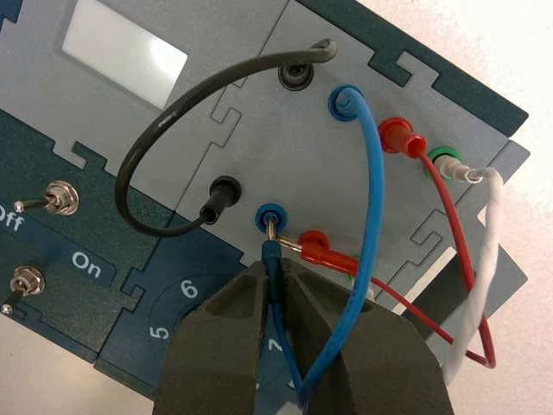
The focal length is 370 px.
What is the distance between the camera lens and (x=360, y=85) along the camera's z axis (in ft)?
0.47

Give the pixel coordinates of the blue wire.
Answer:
[372, 191]

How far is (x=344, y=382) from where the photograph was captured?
7.3cm

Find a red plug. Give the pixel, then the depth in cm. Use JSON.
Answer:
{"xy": [314, 249], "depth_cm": 15.7}

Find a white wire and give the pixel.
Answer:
(486, 260)

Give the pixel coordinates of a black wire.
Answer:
(141, 144)

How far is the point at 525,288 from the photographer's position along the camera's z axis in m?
0.26

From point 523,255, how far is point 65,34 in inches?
11.40

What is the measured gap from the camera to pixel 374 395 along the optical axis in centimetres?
7.1

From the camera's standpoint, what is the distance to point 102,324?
0.618 feet

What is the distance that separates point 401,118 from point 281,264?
73 millimetres

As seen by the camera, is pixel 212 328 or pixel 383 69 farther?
pixel 383 69

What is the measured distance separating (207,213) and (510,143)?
11.9 cm

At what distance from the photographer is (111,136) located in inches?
6.11

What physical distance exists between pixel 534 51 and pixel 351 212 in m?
0.15

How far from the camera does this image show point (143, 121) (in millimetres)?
152

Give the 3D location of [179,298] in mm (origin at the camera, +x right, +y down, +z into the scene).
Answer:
(-48, 45, 180)

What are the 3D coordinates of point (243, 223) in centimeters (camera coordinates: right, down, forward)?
(-1.5, 0.7, 16.4)

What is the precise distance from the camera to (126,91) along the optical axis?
149 mm

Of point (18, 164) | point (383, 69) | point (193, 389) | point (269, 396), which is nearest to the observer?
point (193, 389)

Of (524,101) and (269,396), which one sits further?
(524,101)
